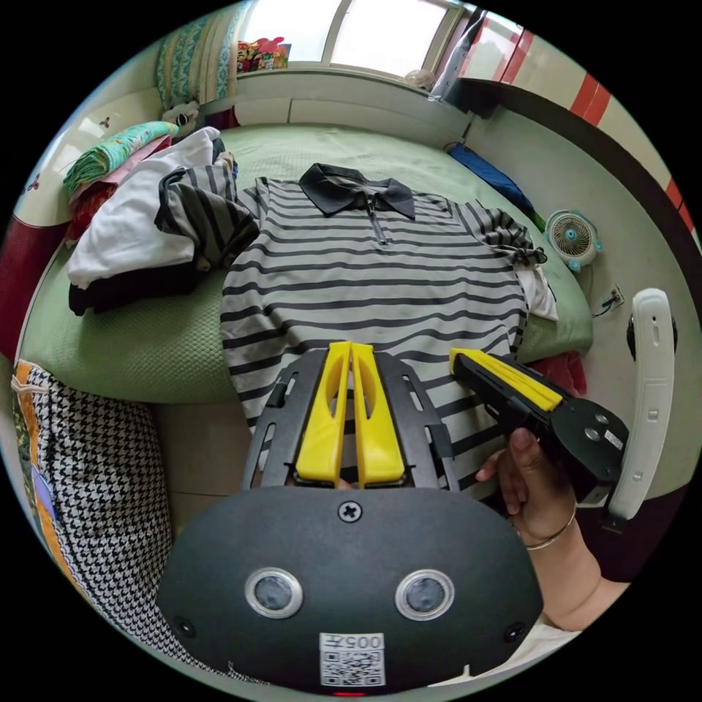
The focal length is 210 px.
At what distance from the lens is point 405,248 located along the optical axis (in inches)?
12.85

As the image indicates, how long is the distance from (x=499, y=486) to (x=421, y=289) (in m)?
0.27

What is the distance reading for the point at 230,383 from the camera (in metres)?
0.24

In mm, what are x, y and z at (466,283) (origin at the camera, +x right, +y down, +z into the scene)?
(195, -127, 308)

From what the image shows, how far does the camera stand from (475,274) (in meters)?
0.32

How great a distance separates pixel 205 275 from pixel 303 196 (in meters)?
0.26

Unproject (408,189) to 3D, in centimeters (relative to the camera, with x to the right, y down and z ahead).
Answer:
(13.8, -42.4, 40.5)

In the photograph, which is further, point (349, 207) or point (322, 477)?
point (349, 207)

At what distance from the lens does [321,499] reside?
4.9 cm

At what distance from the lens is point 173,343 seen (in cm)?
21.3

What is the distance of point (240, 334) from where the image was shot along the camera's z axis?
0.23 metres

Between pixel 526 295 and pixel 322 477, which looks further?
pixel 526 295

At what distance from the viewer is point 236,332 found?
8.90 inches

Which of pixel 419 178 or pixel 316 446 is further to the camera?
pixel 419 178

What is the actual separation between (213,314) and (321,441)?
0.839ft

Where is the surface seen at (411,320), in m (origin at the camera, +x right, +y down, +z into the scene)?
(0.079, -0.050, 0.272)

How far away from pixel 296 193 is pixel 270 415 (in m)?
0.45

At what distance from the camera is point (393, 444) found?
0.07 meters

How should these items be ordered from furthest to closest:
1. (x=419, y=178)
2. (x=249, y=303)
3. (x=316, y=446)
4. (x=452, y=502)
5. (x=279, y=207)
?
(x=419, y=178) > (x=279, y=207) > (x=249, y=303) > (x=316, y=446) > (x=452, y=502)

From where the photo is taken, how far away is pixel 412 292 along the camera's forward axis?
287 mm

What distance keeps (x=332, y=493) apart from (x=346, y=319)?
0.22 metres

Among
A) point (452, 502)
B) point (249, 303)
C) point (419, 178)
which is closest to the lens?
point (452, 502)

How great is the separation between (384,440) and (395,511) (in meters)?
0.03
